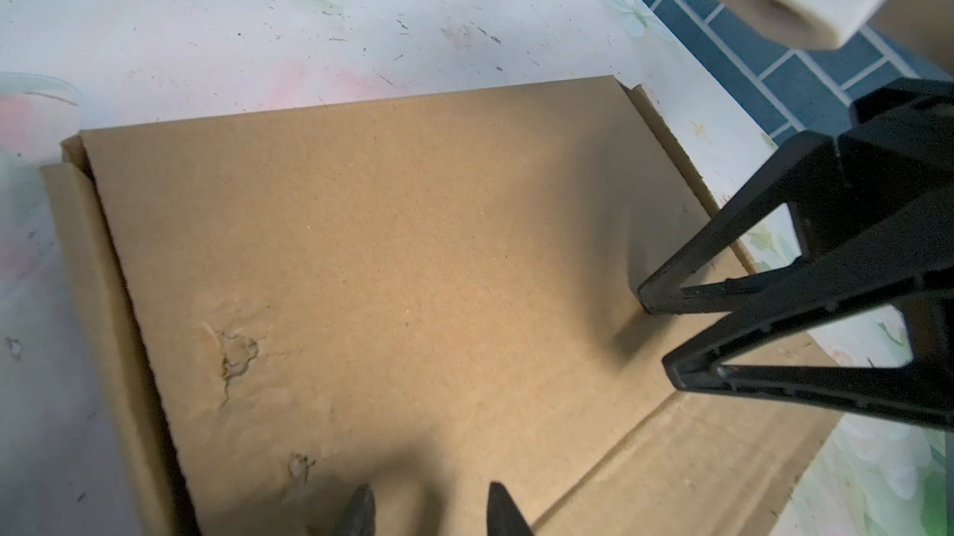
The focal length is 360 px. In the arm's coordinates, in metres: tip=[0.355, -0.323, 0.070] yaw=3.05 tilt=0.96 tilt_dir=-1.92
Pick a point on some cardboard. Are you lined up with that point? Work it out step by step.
Cardboard: at (384, 264)
Going straight down, the gripper lands at: (404, 498)
Gap right in the picture ≈ -0.010 m
Gap up in the picture ≈ 0.069 m
Picture right, in the arm's axes = (cos(yaw), sin(yaw)) = (cos(3.05), sin(3.05)) = (-0.996, 0.091)
Picture up, in the arm's axes = (-sin(yaw), cos(yaw)) = (-0.091, -0.996)
Move = gap right × picture right + gap up × picture up = -0.010 × (-0.996, 0.091) + 0.069 × (-0.091, -0.996) = (0.004, -0.070) m
Goal = tip + move = (0.355, -0.323) + (0.004, -0.070) = (0.359, -0.393) m
Distance to move = √(0.004² + (-0.070)²) = 0.070 m
Lined up (within 0.02 m)? 0.070 ≥ 0.02, so no
